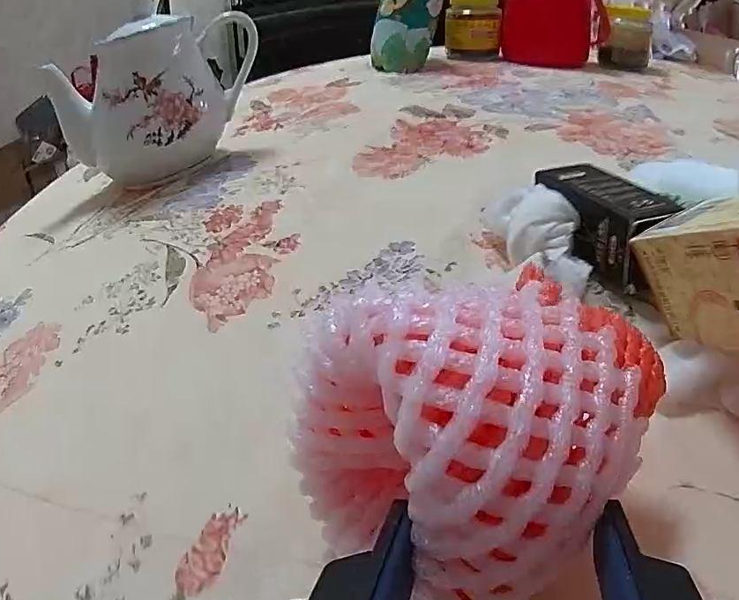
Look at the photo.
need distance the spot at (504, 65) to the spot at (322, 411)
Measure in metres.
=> 0.743 m
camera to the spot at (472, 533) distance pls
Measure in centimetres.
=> 9.5 cm
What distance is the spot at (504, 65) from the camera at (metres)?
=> 0.738 m
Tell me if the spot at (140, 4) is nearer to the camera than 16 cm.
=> No
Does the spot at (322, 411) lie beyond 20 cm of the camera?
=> No
